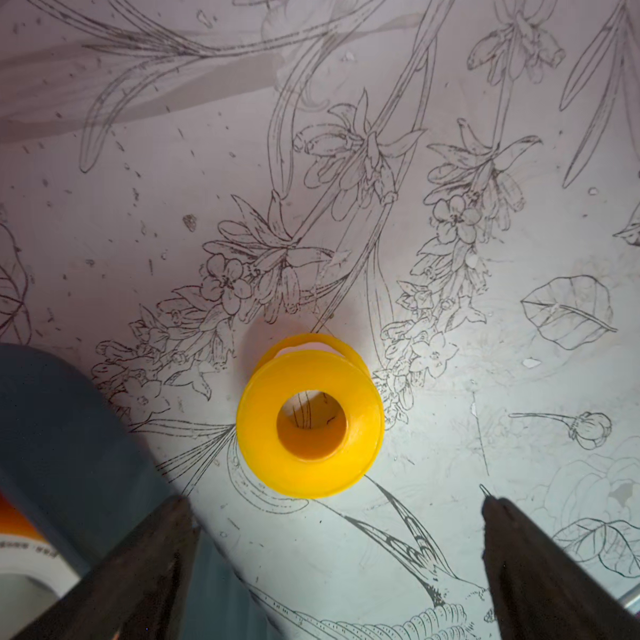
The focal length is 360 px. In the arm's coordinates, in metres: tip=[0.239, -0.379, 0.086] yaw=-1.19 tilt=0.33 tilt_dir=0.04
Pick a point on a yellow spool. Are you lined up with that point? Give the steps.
Yellow spool: at (310, 461)
Going straight down, the gripper lands at: (325, 407)
Gap right in the image: about -0.008 m
Gap up in the image: about -0.011 m
Image right, in the arm's axes = (cos(yaw), sin(yaw)) = (cos(-1.19), sin(-1.19)) = (0.372, -0.928)
Image up, in the arm's axes = (-sin(yaw), cos(yaw)) = (0.928, 0.372)
Move = gap right * image right + gap up * image up = -0.008 * (0.372, -0.928) + (-0.011) * (0.928, 0.372) = (-0.013, 0.003) m
Target = tip + move = (0.239, -0.379) + (-0.013, 0.003) = (0.226, -0.376) m
Distance to move = sqrt((-0.013)^2 + 0.003^2) = 0.013 m
Lined up (within 0.02 m)? 0.013 < 0.02, so yes
